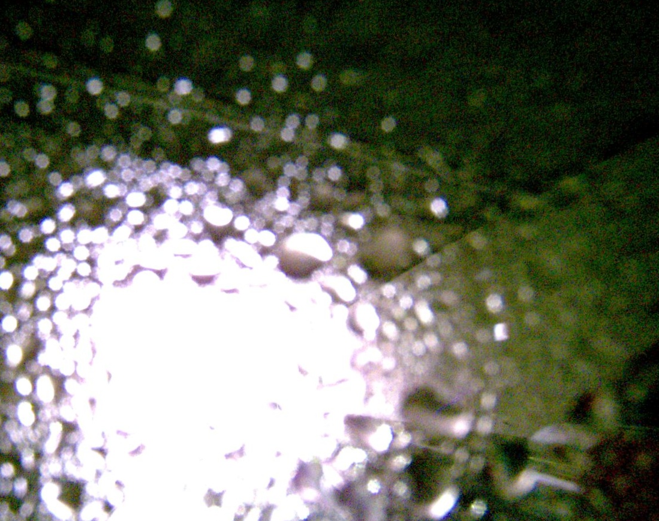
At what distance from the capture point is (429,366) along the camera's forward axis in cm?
2073

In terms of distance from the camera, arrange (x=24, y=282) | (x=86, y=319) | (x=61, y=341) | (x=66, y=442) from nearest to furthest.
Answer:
(x=66, y=442)
(x=24, y=282)
(x=61, y=341)
(x=86, y=319)

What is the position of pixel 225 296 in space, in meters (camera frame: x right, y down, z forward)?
(-5.33, 1.71, 28.32)

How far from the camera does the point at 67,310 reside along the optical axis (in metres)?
21.2

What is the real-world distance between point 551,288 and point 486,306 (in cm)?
311

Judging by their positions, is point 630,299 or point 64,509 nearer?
point 64,509

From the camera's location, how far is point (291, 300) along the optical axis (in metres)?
31.9

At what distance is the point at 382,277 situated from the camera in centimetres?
2688

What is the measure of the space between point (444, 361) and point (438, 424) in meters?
2.23

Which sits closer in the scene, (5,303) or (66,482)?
(66,482)

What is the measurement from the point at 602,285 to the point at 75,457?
11855 millimetres

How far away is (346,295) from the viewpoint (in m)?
31.7

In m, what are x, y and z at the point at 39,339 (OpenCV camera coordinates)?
(-9.99, 2.49, 17.57)

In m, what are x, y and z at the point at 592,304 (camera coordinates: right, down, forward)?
(5.23, 1.00, 12.36)

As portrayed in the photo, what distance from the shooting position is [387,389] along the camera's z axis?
2546cm

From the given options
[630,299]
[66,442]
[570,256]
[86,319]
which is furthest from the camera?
[86,319]

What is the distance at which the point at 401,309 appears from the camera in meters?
24.2

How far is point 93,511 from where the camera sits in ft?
20.5

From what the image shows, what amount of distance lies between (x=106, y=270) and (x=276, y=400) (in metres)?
45.5

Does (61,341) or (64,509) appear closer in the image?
(64,509)

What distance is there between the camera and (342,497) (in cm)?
788

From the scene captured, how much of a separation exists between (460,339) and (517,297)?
11.6ft

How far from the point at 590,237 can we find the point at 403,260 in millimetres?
10818
